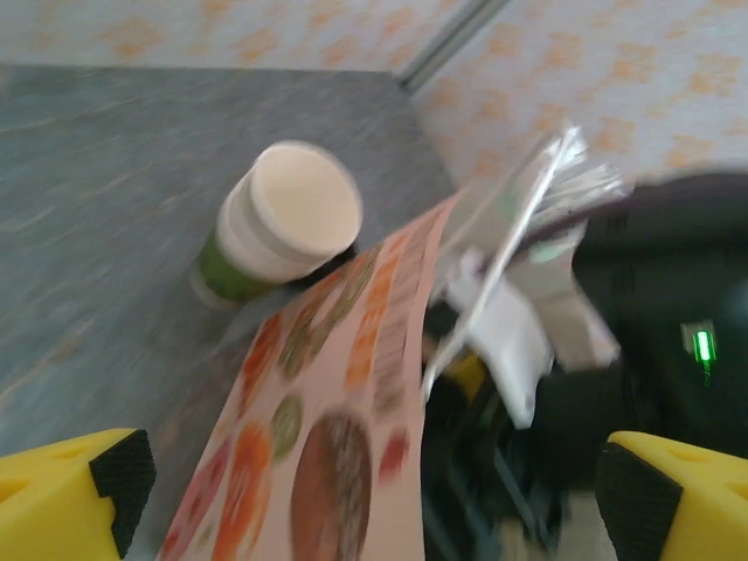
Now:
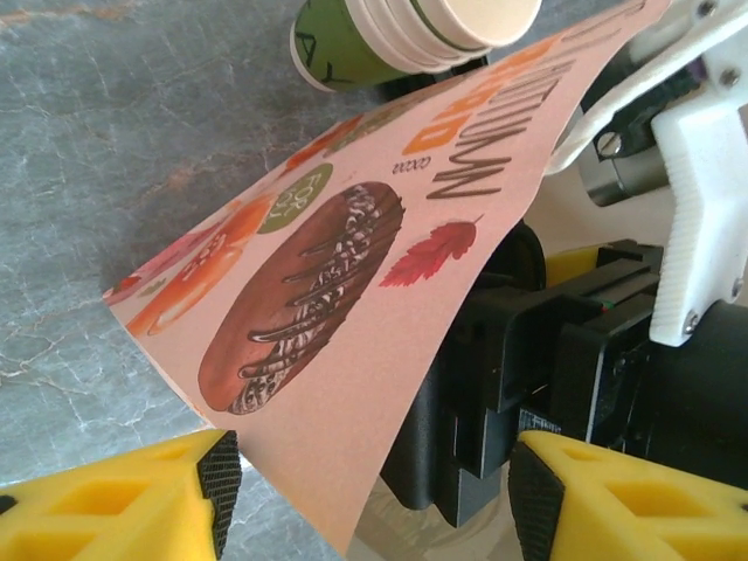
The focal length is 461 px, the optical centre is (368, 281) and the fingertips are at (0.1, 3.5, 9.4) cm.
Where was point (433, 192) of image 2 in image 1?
[377, 406]
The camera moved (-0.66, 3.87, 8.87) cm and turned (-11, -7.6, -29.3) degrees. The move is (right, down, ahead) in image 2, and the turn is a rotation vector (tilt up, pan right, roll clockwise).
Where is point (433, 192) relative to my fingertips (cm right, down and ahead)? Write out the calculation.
Same point in image 1: (377, 406)
Lens distortion: small
Corrected for the turn = (377, 406) rotated by (11, 7.6, 29.3) degrees = (396, 322)
Parallax in y = 322 - 192 = 130 px
Pixels from centre = 322 - 281 = 41 px
Depth = (focal length * move down - pixels from centre * move ahead) / parallax = (461 * 3.87 - 41 * 8.87) / 130 = (1784.07 - 363.67) / 130 = 1420.4 / 130 = 10.9 cm
Right of the camera = (x - centre x) * depth / focal length = (433 - 368) * 10.9 / 461 = 1.5 cm
Down from the camera = (y - centre y) * depth / focal length = (192 - 281) * 10.9 / 461 = -2.1 cm
Offset = (right, down, depth) - fingertips = (1.5, -2.1, 10.9) - (0.1, 3.5, 9.4) = (1.4, -5.6, 1.5) cm
Would the fingertips close on that exact spot? no
